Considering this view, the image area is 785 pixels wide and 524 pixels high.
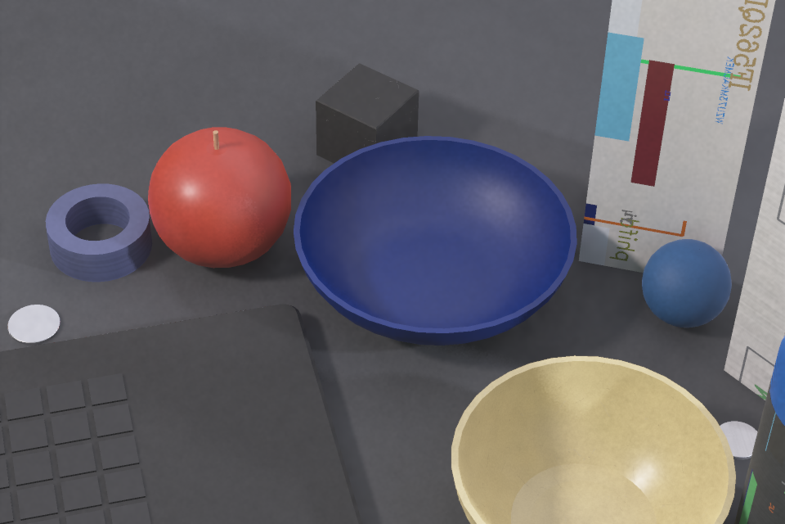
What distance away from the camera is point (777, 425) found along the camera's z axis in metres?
0.690

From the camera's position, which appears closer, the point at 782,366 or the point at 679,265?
the point at 782,366

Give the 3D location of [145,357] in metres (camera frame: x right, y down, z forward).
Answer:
(-0.115, 0.045, 0.832)

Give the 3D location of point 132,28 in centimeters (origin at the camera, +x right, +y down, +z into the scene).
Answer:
(-15.0, -13.5, 102.8)

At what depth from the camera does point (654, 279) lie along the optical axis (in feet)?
2.780

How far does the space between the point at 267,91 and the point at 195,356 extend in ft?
0.691

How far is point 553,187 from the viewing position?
2.901 ft

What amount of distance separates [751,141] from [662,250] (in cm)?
14.6

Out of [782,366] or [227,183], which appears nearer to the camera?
[782,366]

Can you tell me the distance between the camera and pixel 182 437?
0.799m

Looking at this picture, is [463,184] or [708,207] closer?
[708,207]

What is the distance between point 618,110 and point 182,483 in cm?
26.2

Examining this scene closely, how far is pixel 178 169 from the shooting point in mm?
854

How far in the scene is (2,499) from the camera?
771 millimetres

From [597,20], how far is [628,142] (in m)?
0.220

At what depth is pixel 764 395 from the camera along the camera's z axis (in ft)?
2.733

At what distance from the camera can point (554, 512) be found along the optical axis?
0.783 meters

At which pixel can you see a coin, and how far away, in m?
(740, 439), 0.817 m
